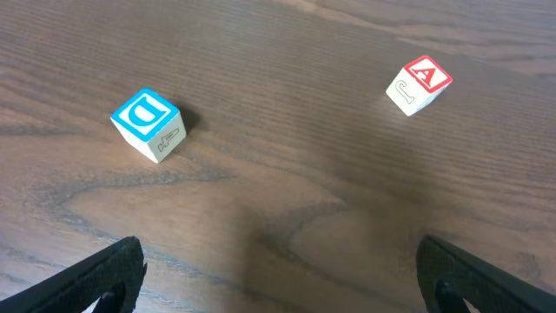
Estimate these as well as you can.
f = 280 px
excess range of point column 526, row 145 relative to point column 290, row 176 = 3.8 centimetres
measured depth of point column 374, row 33 = 26.8 centimetres
nearer of point column 245, row 222 and point column 206, row 80 = point column 245, row 222
sensor-to-point column 335, row 69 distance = 24.2 centimetres
